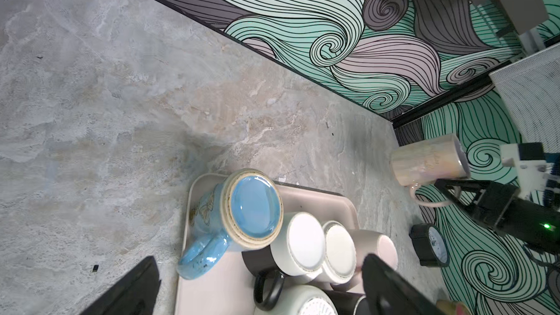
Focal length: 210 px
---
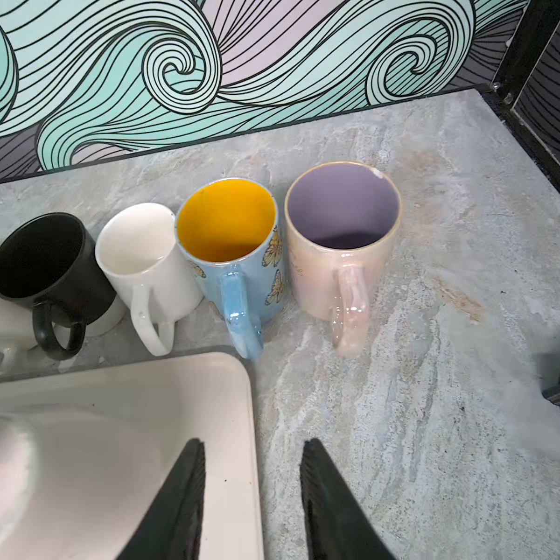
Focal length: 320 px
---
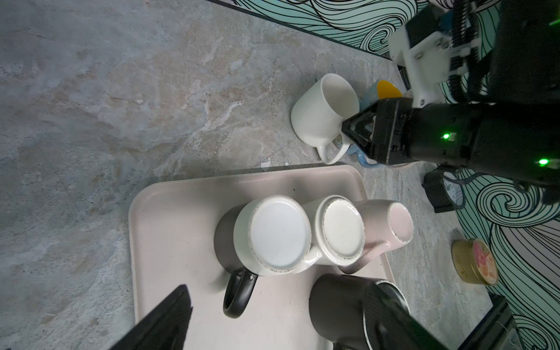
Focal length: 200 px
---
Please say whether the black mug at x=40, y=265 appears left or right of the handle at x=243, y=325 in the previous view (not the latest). left
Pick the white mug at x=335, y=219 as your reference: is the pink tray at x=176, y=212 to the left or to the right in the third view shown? left
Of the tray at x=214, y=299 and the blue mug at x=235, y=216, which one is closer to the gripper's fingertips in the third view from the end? blue mug
